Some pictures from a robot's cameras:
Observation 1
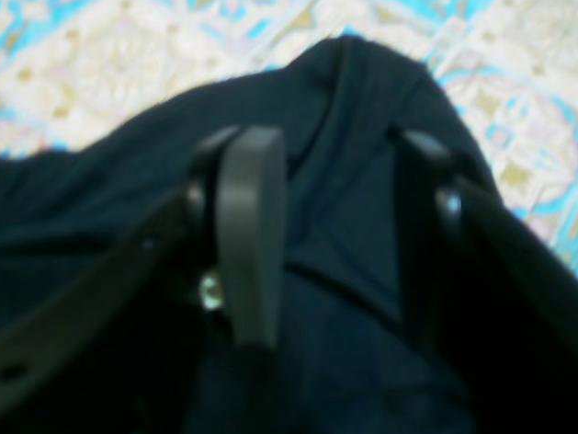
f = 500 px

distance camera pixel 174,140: Approximately 21.1 cm
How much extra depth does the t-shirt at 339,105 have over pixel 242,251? Approximately 13.4 cm
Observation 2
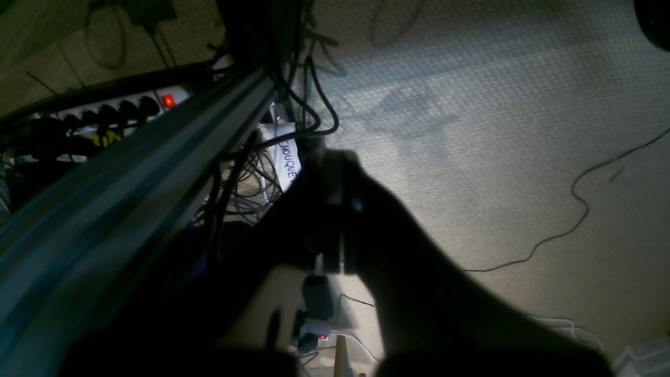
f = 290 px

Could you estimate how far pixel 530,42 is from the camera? Approximately 49.4 cm
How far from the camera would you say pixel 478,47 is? Approximately 50.3 cm
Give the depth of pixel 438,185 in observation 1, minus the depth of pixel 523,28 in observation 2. -39.6 cm
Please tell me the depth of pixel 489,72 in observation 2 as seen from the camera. Approximately 52.1 cm
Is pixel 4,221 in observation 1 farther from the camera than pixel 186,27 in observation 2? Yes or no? No
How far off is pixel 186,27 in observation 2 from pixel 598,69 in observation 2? Approximately 74.1 cm
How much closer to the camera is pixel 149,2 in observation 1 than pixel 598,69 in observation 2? 23.0 cm
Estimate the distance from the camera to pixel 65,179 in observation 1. Approximately 20.4 cm
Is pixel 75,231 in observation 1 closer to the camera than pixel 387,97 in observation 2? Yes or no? Yes
